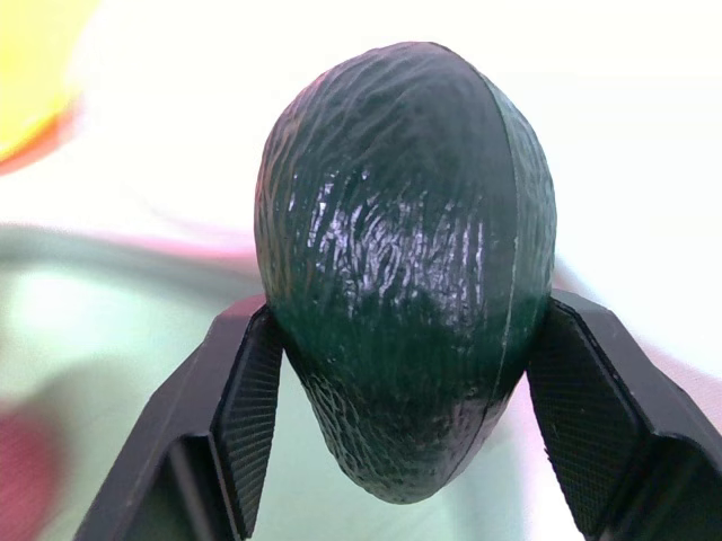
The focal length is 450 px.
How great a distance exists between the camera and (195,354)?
0.230ft

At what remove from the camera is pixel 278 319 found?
81 mm

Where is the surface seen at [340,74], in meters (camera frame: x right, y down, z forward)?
(-0.003, -0.034, 0.077)

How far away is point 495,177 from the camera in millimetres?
67

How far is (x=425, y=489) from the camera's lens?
0.088 m

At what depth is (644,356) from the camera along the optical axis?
0.066 meters

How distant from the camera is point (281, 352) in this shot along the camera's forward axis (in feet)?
0.296

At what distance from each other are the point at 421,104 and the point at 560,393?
5.4 cm

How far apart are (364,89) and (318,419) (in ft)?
0.210

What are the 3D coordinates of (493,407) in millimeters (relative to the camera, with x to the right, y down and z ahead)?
(23, 24, 76)

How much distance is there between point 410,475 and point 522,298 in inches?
1.57

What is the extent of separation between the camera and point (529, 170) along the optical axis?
72 millimetres

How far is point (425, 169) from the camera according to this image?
6.5cm

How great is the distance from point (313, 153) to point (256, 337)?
3.2 cm

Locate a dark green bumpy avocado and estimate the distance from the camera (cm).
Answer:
(406, 259), 6.4 cm
